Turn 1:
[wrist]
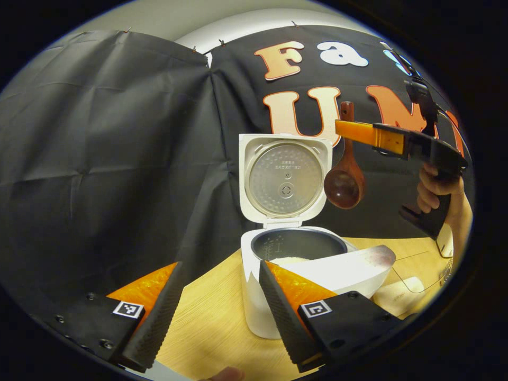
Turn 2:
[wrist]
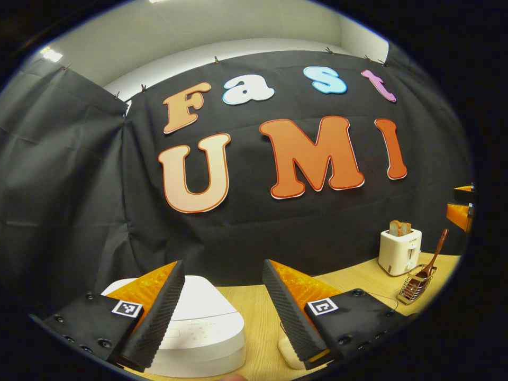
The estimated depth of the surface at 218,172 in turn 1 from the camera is 80 centimeters.
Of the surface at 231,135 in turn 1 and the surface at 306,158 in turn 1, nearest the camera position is the surface at 306,158 in turn 1.
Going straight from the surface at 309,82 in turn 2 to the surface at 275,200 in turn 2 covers 59 centimeters.
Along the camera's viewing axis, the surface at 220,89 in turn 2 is 57 centimeters out.
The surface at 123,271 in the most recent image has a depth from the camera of 45 centimeters.
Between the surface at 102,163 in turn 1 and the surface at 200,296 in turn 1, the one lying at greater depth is the surface at 102,163 in turn 1.
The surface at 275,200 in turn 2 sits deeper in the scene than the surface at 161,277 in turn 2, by 41 centimeters.
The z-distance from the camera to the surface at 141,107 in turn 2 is 67 centimeters.
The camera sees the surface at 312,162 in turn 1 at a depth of 41 centimeters.
